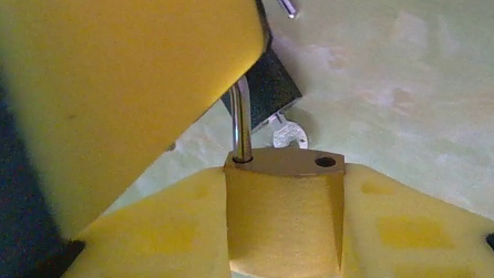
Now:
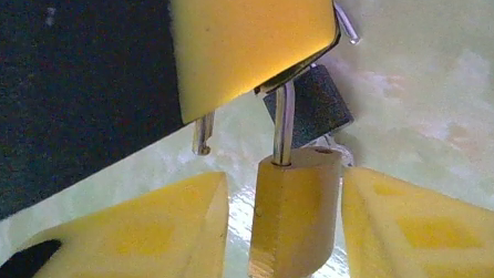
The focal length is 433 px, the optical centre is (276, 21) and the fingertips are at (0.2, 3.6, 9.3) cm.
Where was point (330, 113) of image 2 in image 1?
[278, 90]
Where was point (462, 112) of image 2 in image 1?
[404, 76]
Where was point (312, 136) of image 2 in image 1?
[264, 115]
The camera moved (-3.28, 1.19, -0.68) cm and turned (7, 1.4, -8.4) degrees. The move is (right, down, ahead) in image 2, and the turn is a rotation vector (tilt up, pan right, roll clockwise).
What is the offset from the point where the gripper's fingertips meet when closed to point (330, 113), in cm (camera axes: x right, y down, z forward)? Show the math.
Match in image 1: (278, 90)
Lens distortion: small
Corrected for the turn = (278, 90) rotated by (-7, -1.4, 8.4) degrees = (253, 144)
Disparity in x = 253 - 330 = -77 px
Pixels from centre = 253 - 276 = -23 px
Depth = (focal length * move right - pixels from centre * move ahead) / disparity = (433 * (-3.28) - (-23) * (-0.68)) / (-77) = (-1420.24 - 15.64) / (-77) = -1435.88 / (-77) = 18.6 cm
Right of the camera = (x - centre x) * depth / focal length = (330 - 276) * 18.6 / 433 = 2.3 cm
Down from the camera = (y - centre y) * depth / focal length = (113 - 21) * 18.6 / 433 = 4.0 cm
Offset = (right, down, depth) - fingertips = (2.3, 4.0, 18.6) - (0.2, 3.6, 9.3) = (2.1, 0.4, 9.3) cm
Between the fingers? no
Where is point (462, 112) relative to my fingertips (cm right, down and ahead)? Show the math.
Match in image 1: (404, 76)
Lens distortion: small
Corrected for the turn = (404, 76) rotated by (-7, -1.4, 8.4) degrees = (382, 148)
Disparity in x = 382 - 462 = -80 px
Pixels from centre = 382 - 276 = 106 px
Depth = (focal length * move right - pixels from centre * move ahead) / disparity = (433 * (-3.28) - 106 * (-0.68)) / (-80) = (-1420.24 - (-72.08)) / (-80) = -1348.16 / (-80) = 16.9 cm
Right of the camera = (x - centre x) * depth / focal length = (462 - 276) * 16.9 / 433 = 7.3 cm
Down from the camera = (y - centre y) * depth / focal length = (112 - 21) * 16.9 / 433 = 3.6 cm
Offset = (right, down, depth) - fingertips = (7.3, 3.6, 16.9) - (0.2, 3.6, 9.3) = (7.1, 0.0, 7.6) cm
Between the fingers? no
